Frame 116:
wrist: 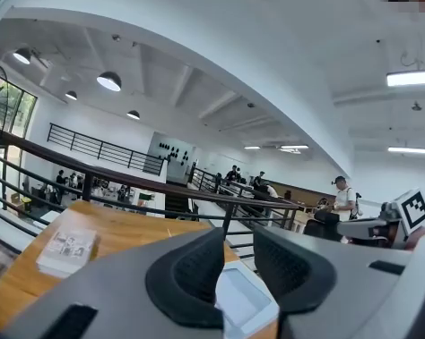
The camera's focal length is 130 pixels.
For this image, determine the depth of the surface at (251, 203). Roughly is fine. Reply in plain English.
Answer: Estimated at 1.5 m.
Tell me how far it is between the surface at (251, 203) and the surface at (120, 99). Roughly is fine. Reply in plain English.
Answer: roughly 6.6 m
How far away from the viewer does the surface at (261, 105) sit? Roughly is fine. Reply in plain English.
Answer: The surface at (261, 105) sits about 1.5 m away.
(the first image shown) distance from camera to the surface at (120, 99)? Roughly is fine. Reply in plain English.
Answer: Depth: 5.0 m.
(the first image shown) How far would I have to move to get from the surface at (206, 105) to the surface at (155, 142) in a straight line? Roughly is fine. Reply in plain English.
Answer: roughly 3.3 m
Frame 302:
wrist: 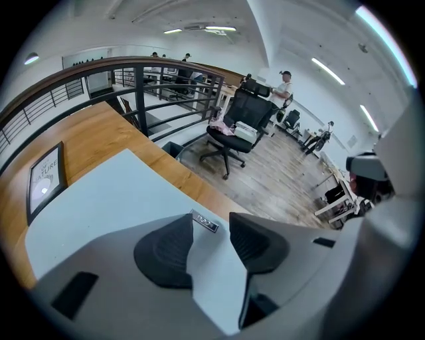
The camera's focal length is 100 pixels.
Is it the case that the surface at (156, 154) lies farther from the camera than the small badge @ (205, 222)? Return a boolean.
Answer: True
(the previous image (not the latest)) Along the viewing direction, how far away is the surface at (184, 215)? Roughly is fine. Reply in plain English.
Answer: 1.2 m from the camera.
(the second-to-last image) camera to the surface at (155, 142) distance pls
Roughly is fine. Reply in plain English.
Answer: Close to 6.8 m.
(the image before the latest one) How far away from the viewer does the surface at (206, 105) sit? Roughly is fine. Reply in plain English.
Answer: Roughly 5.3 m.
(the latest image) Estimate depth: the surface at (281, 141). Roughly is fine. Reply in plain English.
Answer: That's 2.8 m.
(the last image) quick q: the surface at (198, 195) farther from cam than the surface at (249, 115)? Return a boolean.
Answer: False
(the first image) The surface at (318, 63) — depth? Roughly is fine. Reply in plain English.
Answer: Looks like 1.6 m.
